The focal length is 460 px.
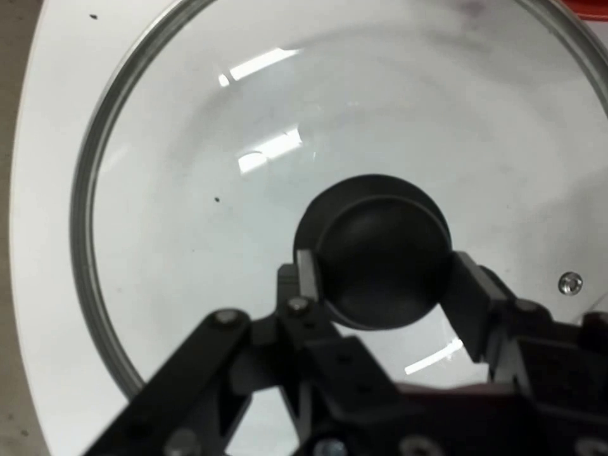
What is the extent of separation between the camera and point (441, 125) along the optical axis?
0.270 meters

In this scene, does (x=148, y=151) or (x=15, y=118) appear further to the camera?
(x=15, y=118)

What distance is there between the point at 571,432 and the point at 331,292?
83mm

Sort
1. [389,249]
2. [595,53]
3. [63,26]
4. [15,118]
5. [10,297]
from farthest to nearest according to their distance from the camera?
[10,297] → [15,118] → [63,26] → [595,53] → [389,249]

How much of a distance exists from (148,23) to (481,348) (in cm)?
23.0

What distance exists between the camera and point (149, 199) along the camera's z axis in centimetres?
27.0

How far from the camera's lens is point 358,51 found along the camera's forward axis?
0.258 m

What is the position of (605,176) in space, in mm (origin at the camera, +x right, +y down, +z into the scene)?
(181, -31, 283)

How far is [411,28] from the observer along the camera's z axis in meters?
0.257

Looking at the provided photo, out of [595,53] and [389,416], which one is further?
[595,53]

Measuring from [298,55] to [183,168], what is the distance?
0.297ft

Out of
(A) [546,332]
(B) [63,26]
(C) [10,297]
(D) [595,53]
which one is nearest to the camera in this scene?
(A) [546,332]

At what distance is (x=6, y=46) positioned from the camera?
89.4 centimetres

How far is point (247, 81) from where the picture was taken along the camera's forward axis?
0.847 ft

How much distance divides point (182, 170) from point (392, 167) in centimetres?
12.2

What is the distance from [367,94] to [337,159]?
0.040 metres

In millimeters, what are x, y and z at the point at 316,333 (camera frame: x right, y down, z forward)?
(3, 26, 113)

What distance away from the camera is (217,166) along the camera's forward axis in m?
0.267

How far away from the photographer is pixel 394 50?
25.9 cm

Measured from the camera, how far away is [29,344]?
0.944 feet

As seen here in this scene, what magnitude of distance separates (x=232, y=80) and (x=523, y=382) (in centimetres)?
21.5

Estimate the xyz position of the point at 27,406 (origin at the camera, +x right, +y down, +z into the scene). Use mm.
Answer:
(-643, 417, 1068)
